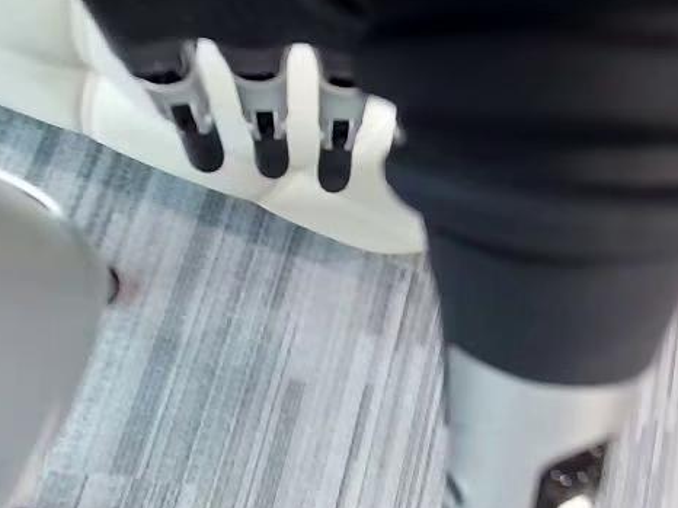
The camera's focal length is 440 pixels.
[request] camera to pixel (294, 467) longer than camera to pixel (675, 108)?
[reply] Yes.
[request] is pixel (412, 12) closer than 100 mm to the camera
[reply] Yes.
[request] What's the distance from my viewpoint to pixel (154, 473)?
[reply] 564 mm.
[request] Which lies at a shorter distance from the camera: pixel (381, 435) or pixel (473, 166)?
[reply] Pixel (473, 166).
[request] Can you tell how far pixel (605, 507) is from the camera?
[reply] 952 mm.
